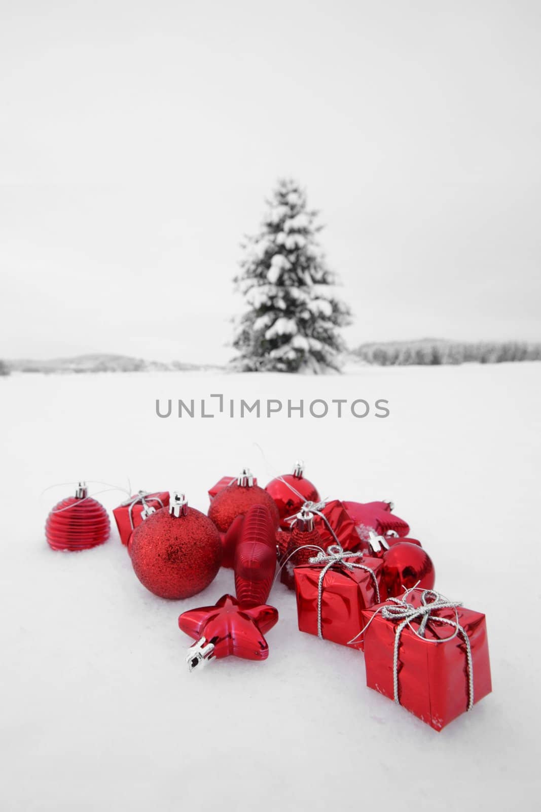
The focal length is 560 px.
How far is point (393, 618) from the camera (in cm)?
28.3
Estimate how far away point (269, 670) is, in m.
0.305
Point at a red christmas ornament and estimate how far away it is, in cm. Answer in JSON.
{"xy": [176, 550], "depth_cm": 34.9}
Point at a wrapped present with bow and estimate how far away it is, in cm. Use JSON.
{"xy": [427, 654], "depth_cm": 26.5}
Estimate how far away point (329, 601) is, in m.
0.317
